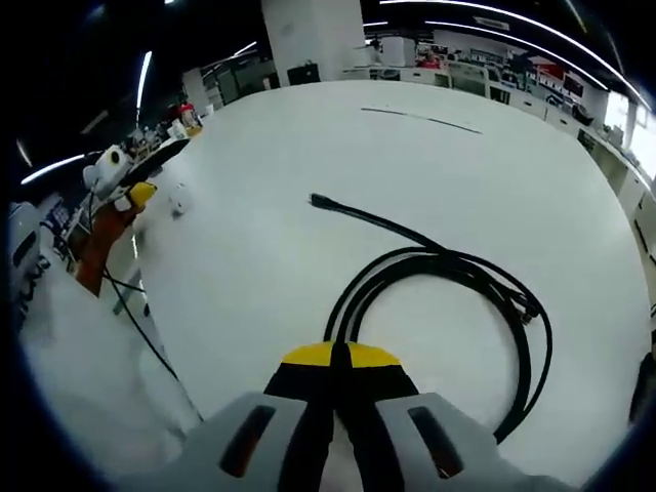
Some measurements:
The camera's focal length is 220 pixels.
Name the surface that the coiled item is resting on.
a white tabletop
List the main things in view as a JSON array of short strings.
["black cable", "white table", "gripper with yellow-and-black fingertips", "thin dark strip", "white pillar", "ceiling lights", "cluttered counters in the background"]
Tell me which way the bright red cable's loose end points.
The cable is black, not red, and its loose end points toward the upper left.
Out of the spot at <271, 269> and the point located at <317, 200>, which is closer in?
the spot at <271, 269>
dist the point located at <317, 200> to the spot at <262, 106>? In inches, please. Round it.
It comes to 34 inches.
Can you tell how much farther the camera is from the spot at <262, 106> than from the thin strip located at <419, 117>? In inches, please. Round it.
Roughly 15 inches.
